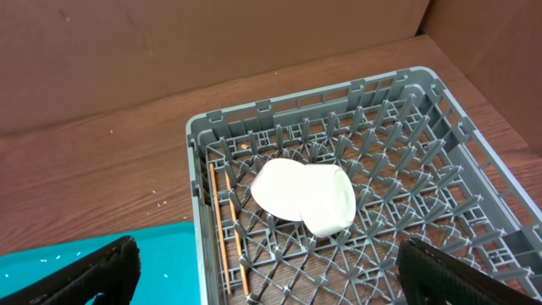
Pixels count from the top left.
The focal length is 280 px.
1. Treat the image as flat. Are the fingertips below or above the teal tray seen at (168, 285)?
Above.
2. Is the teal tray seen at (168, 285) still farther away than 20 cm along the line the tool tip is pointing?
Yep.
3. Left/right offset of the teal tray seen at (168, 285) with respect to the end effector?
17.1 cm to the left.
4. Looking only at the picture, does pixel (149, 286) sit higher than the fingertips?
Nope.
